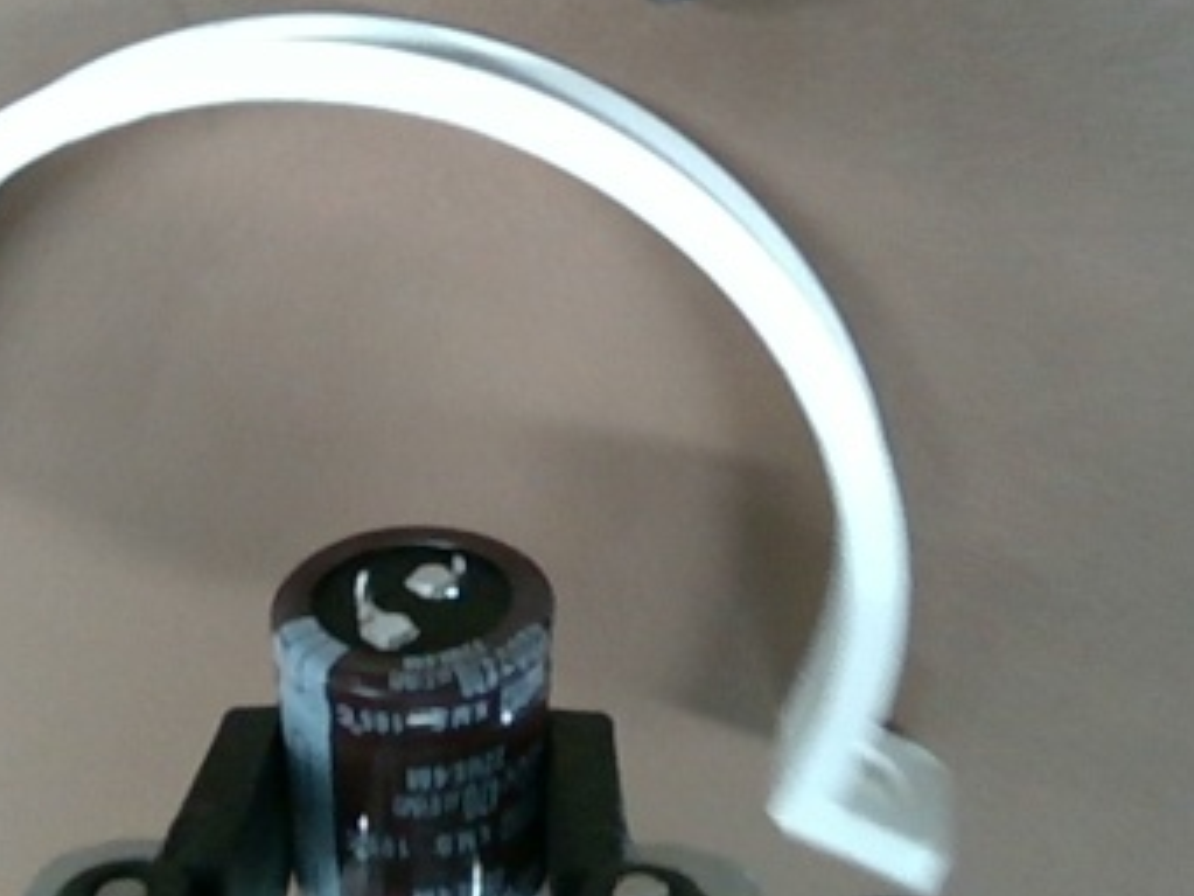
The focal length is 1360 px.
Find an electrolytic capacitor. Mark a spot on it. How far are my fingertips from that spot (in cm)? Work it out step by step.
Where the fingertips would meet: at (412, 835), depth ~ 16.4 cm
Electrolytic capacitor: at (407, 768), depth ~ 13.8 cm
Forward = object depth - fingertip depth = 13.8 - 16.4 = -2.6 cm
Right of the fingertips ~ 0.1 cm
Down from the fingertips ~ -1.7 cm
Total distance = sqrt(forward**2 + right**2 + down**2) = sqrt((-2.6)**2 + 0.1**2 + (-1.7)**2) = 3.1 cm
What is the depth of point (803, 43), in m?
0.180
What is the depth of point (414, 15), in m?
0.183
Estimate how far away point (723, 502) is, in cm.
20.7
